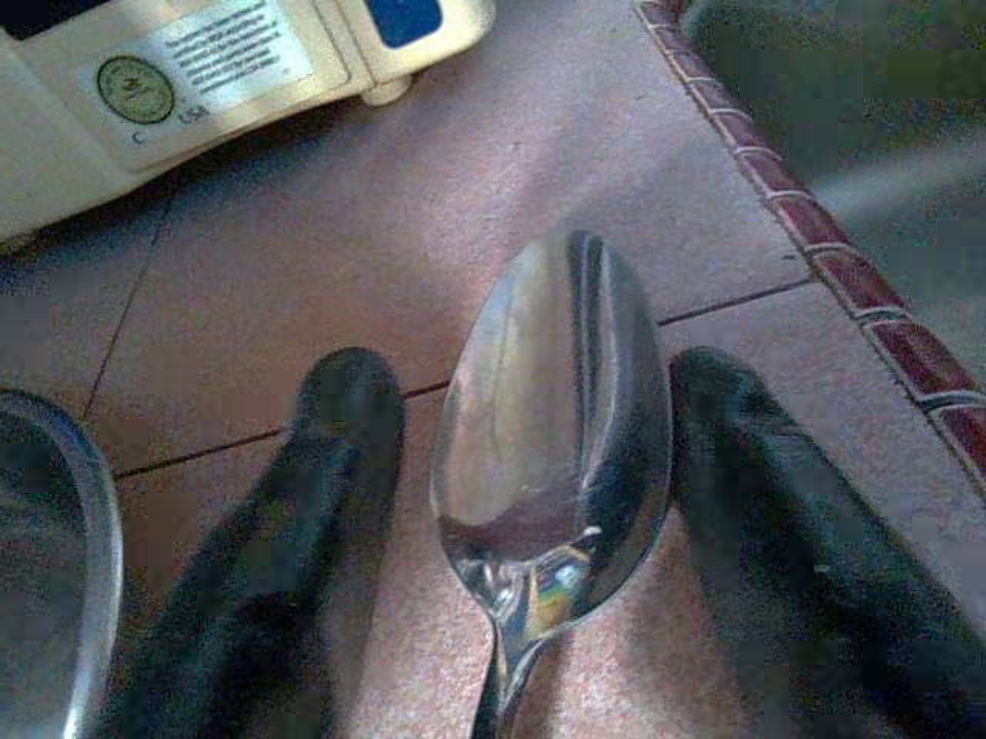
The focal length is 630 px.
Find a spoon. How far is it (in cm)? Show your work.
Location: (556, 447)
Edge pixels: (433, 481), (669, 488)
Apparent size = sqrt((669 - 433)^2 + (488 - 481)^2) = 236 px
Physical size ≈ 3.8 cm
Distance = focal length * physical size / apparent size = 630 * 3.8 / 236 = 10.1 cm
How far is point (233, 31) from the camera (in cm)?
16.7
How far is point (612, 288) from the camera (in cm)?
11.1
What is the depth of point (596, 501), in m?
0.089
